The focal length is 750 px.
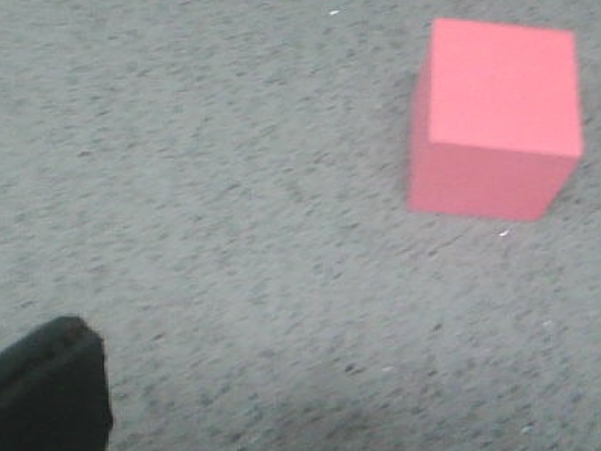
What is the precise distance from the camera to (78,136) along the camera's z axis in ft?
1.143

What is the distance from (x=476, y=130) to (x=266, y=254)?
104 millimetres

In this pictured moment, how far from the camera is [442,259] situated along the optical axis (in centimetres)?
32.5

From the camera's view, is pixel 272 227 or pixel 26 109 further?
pixel 26 109

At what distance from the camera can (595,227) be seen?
33.4cm

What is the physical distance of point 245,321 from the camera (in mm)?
312

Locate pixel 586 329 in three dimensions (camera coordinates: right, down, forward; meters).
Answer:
(0.122, 0.045, 0.314)

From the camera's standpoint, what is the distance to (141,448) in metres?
0.292

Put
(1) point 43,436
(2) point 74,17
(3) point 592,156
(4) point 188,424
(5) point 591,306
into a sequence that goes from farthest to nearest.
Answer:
1. (2) point 74,17
2. (3) point 592,156
3. (5) point 591,306
4. (4) point 188,424
5. (1) point 43,436

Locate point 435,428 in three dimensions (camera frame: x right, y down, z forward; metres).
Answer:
(0.053, 0.080, 0.295)

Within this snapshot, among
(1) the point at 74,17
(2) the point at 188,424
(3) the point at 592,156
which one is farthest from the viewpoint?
(1) the point at 74,17

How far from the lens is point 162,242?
327 mm

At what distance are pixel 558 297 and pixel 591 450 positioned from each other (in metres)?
0.063

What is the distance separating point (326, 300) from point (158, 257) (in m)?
0.073

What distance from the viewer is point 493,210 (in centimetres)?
32.7

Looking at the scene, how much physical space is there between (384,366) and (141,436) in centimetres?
9.6

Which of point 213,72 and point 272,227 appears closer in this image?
point 272,227

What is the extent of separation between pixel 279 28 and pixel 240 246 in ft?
0.397

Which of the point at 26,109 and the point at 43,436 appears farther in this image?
the point at 26,109

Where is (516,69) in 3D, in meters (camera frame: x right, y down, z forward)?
(0.087, -0.063, 0.294)

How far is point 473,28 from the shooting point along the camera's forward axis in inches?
11.93

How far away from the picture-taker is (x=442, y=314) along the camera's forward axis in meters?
0.314

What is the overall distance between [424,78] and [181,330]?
5.74 inches
